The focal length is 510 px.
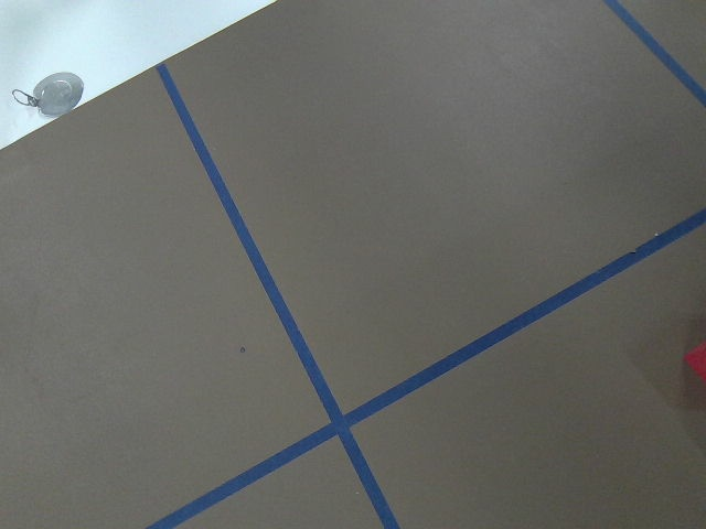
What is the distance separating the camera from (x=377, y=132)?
469 millimetres

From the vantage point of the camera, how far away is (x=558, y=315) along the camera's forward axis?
0.40 m

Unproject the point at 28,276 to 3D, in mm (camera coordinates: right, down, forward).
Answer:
(-299, 9, 470)

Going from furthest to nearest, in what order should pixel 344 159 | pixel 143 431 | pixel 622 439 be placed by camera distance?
pixel 344 159 → pixel 143 431 → pixel 622 439

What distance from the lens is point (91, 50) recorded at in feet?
2.04

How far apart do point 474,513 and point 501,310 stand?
15.2 centimetres

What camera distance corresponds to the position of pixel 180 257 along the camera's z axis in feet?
1.50

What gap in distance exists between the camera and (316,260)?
44.0cm

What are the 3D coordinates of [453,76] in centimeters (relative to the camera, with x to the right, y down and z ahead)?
(9.4, -17.7, 47.7)

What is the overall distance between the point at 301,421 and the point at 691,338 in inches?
11.93

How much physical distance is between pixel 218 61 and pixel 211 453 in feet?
1.22

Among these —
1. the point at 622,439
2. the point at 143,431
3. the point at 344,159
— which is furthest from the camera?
the point at 344,159

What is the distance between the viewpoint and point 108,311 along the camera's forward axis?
1.476 feet

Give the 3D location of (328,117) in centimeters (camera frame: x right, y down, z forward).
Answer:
(-2.3, -14.0, 48.0)

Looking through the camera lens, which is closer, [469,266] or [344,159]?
[469,266]

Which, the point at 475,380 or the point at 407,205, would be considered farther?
the point at 407,205

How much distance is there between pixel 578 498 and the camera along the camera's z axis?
36.3 centimetres

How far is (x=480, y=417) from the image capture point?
387 mm

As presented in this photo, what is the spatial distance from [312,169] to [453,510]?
0.995ft

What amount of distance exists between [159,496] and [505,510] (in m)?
0.26

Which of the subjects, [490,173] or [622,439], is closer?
[622,439]

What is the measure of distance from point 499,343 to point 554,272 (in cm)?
7.4

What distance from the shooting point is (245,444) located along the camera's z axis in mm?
402
